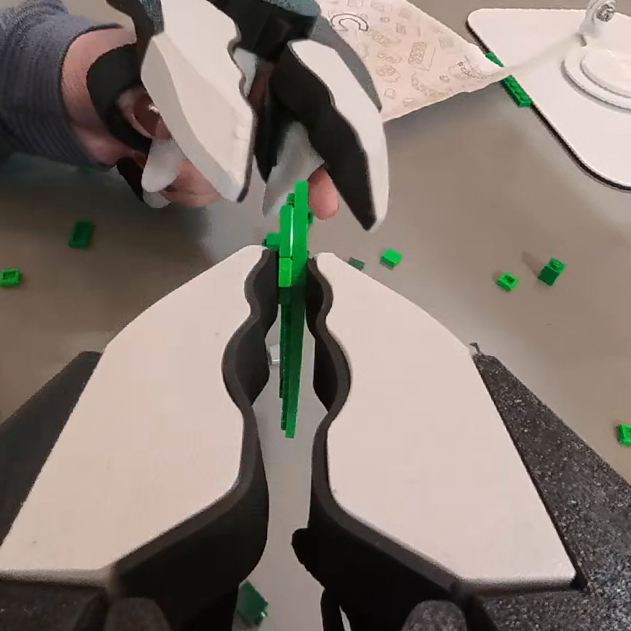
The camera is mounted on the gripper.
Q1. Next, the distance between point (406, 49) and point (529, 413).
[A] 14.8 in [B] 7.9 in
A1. A

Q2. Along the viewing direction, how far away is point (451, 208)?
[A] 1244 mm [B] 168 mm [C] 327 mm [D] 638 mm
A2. C

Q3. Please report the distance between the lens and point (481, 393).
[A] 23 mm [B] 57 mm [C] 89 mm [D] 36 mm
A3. C

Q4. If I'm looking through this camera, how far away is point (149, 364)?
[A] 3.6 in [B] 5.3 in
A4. A

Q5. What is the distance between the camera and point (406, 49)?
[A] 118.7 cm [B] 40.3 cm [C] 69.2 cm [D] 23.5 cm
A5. B

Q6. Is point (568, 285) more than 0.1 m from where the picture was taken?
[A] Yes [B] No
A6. A

